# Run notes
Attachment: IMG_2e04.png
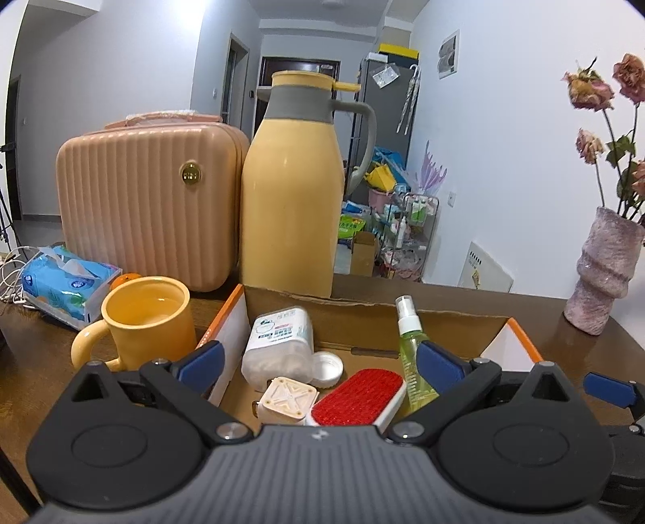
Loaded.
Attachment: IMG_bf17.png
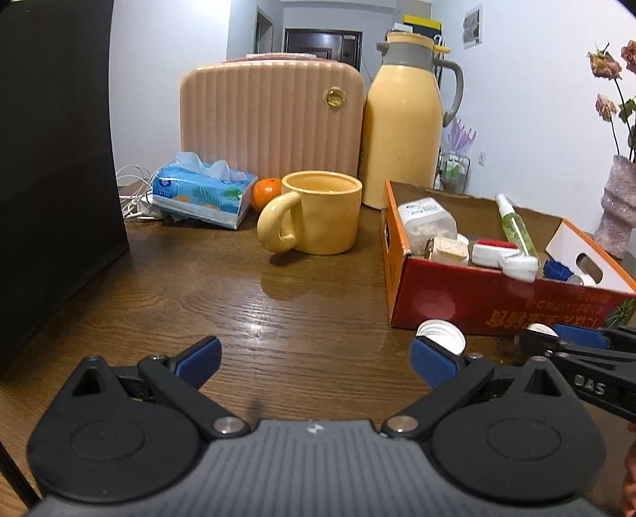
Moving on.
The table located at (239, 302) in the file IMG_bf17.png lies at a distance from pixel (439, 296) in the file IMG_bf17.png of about 7 inches.
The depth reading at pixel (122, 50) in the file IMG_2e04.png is 70 inches.
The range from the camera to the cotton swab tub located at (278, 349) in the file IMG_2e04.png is 11 inches.
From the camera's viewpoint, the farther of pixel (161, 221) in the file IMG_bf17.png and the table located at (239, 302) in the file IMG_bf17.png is pixel (161, 221) in the file IMG_bf17.png.
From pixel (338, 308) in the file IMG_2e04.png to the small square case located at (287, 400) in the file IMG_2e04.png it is 5 inches.
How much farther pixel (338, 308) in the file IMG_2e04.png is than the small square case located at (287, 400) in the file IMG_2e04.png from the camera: 4 inches.
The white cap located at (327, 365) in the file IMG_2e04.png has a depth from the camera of 12 inches.
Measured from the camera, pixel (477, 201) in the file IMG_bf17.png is 15 inches away.
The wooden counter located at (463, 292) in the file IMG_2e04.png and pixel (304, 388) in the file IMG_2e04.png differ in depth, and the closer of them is pixel (304, 388) in the file IMG_2e04.png.
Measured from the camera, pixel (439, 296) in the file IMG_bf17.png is 9 inches away.
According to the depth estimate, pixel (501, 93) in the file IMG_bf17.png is 52 inches from the camera.
